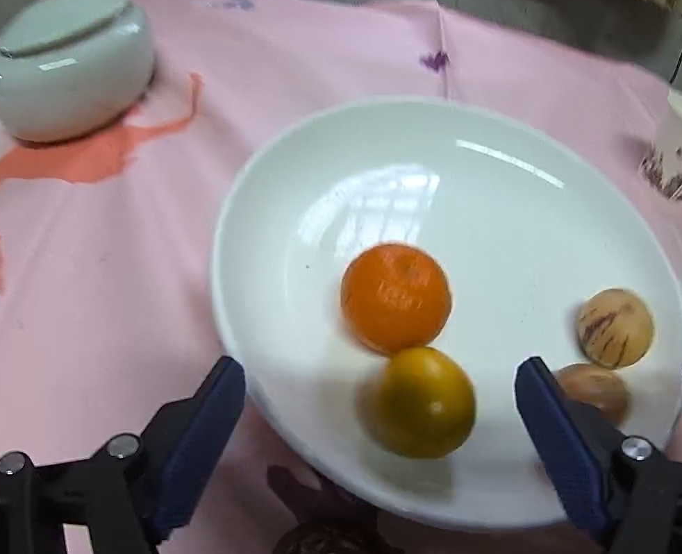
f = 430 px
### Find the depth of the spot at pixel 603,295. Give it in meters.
Roughly 0.186 m from the viewpoint.

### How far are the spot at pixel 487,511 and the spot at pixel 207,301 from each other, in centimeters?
They're about 14.6 cm apart.

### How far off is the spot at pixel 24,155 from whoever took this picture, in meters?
0.237 m or so.

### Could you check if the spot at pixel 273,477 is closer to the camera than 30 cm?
yep

